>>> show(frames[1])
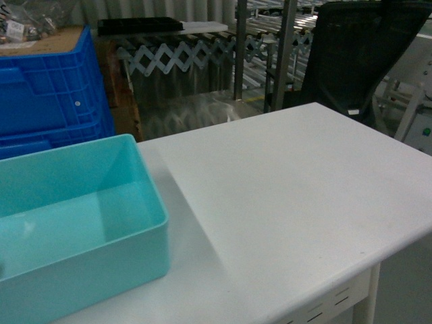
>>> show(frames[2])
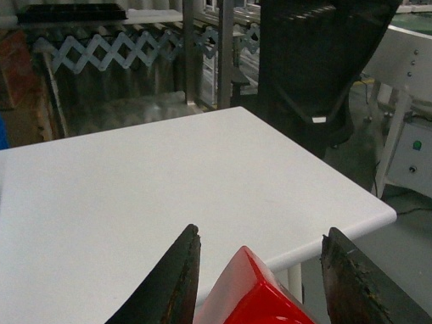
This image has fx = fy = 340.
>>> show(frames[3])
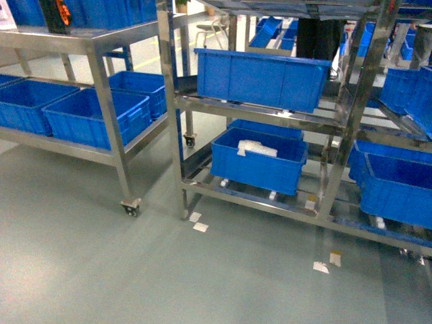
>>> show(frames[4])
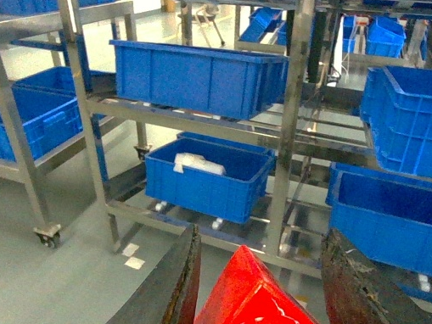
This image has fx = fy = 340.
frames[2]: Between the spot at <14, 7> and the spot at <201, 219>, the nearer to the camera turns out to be the spot at <201, 219>.
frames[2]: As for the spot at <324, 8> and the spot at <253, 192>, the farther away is the spot at <324, 8>.
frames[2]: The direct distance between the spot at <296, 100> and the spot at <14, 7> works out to one hundred sixty-nine centimetres.
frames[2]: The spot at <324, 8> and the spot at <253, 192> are eighty-one centimetres apart.
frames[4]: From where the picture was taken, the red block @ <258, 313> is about eight centimetres away.
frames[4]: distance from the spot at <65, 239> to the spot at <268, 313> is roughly one hundred sixty-one centimetres
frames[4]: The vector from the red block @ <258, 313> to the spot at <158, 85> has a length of one hundred centimetres.
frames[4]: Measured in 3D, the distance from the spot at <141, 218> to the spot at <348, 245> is one hundred twenty-one centimetres.
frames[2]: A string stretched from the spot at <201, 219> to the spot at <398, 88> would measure one hundred thirty-two centimetres.
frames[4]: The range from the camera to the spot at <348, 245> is nine centimetres.
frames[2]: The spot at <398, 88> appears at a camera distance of one hundred forty-seven centimetres.
